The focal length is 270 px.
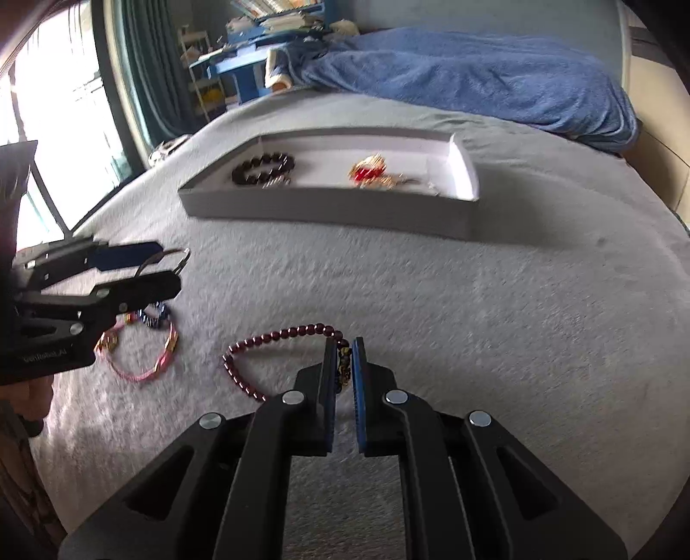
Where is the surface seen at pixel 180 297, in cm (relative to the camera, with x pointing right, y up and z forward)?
(-12.9, -1.1, 18.4)

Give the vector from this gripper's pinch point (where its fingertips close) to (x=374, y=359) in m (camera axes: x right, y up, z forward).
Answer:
(0.016, -0.005, 0.010)

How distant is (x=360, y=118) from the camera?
484mm

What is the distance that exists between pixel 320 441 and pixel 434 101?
927 mm

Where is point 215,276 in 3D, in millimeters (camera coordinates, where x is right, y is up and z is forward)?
(-100, 5, 194)

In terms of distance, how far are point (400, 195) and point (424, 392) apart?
0.435ft

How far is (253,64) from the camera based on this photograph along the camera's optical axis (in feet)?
3.853

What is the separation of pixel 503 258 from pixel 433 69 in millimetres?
824

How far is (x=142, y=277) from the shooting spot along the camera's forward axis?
114mm

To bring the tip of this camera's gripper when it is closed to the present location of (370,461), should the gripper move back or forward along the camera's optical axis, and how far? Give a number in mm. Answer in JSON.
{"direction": "back", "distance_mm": 29}

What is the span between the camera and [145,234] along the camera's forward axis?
26.3cm

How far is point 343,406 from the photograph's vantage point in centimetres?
12.2

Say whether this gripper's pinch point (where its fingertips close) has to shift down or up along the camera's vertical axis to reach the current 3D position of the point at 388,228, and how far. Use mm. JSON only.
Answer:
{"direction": "up", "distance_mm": 80}

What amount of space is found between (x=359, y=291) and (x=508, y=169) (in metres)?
0.309

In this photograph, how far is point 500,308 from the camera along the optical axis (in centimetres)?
15.0

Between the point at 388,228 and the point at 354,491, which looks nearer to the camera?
the point at 354,491

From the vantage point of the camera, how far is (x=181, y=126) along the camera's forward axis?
149.9cm

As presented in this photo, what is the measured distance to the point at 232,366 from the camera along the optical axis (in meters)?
0.139

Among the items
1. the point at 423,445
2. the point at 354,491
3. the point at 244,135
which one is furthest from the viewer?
the point at 244,135

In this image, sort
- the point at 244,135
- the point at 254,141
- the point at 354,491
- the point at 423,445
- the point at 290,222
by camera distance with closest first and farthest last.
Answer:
1. the point at 423,445
2. the point at 354,491
3. the point at 290,222
4. the point at 254,141
5. the point at 244,135

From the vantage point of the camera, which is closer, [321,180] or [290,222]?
[290,222]

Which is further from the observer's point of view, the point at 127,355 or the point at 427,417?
the point at 127,355

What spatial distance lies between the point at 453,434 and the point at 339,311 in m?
0.109

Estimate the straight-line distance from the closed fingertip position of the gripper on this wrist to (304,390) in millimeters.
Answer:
50

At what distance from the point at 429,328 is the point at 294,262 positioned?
10.6 cm

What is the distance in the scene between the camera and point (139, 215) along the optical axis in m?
0.304

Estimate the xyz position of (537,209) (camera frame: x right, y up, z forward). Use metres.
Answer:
(0.216, 0.081, 0.226)
